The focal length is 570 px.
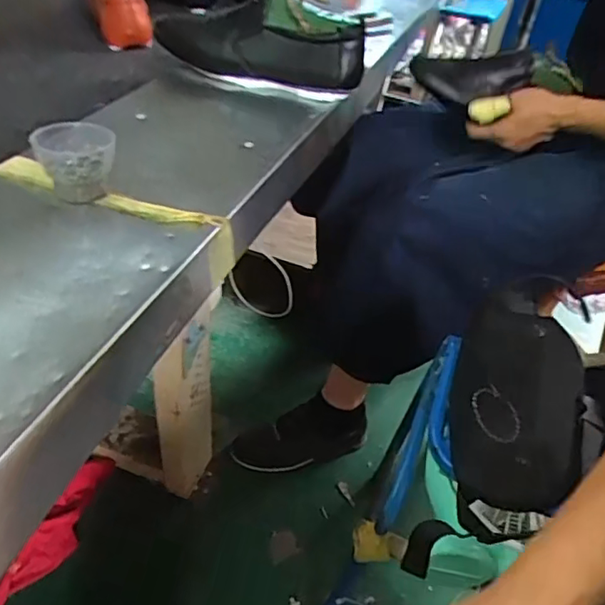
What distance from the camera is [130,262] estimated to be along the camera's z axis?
43.3cm

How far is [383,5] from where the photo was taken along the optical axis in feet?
3.45

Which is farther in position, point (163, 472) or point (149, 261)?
point (163, 472)

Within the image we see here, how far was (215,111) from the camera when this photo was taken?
752 mm

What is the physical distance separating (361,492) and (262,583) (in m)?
0.25

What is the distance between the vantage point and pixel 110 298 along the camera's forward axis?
0.40m

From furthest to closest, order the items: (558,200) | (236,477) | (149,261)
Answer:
1. (236,477)
2. (558,200)
3. (149,261)

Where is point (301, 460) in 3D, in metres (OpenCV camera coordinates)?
(-0.002, 0.304, 1.100)

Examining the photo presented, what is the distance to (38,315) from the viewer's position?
1.270ft

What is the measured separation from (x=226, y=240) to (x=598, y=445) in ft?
1.37

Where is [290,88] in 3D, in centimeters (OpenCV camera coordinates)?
(-1.6, -26.8, 71.9)

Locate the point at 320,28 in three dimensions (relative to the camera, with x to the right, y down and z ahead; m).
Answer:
(0.022, -0.337, 0.705)

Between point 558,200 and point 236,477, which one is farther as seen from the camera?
point 236,477

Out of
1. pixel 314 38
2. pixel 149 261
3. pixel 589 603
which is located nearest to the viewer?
pixel 589 603

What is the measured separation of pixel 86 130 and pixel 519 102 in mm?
632

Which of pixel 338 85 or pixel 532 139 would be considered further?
pixel 532 139

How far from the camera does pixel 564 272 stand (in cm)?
89.7

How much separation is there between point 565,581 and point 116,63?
0.83m

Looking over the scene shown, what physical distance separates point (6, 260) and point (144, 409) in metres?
0.71

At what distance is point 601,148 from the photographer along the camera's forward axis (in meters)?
0.84

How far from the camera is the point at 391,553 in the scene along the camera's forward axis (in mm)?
742

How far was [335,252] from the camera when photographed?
119.5 cm

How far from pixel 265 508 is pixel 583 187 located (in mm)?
743
